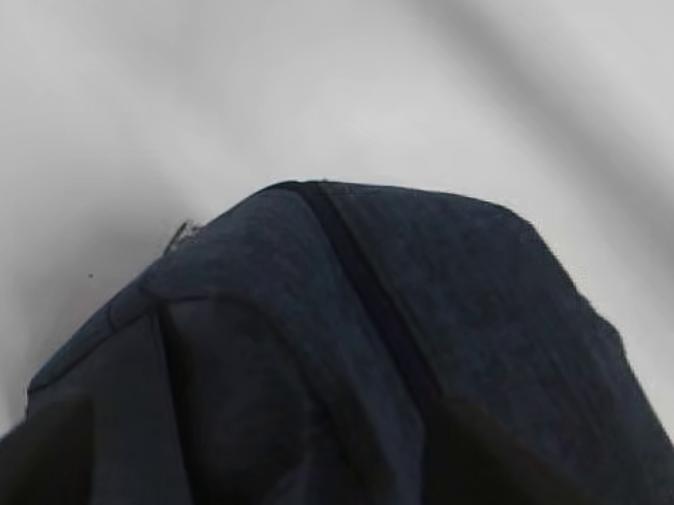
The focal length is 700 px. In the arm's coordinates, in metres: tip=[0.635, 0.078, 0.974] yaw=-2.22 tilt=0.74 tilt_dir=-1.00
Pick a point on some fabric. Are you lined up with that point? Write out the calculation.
Fabric: at (361, 338)
Spot straight below the gripper: (176, 441)
Error right in the image: about 0.029 m
Error up in the image: about 0.021 m
Image right, in the arm's axes = (cos(yaw), sin(yaw)) = (cos(-2.22), sin(-2.22)) = (-0.605, -0.797)
Image up, in the arm's axes = (-sin(yaw), cos(yaw)) = (0.797, -0.605)
Move = error right * image right + error up * image up = 0.029 * (-0.605, -0.797) + 0.021 * (0.797, -0.605) = (-0.001, -0.036) m
Goal = tip + move = (0.635, 0.078) + (-0.001, -0.036) = (0.634, 0.042) m
Length of the move = sqrt((-0.001)^2 + (-0.036)^2) = 0.036 m
Lined up (within 0.02 m)? 0.036 >= 0.02, so no
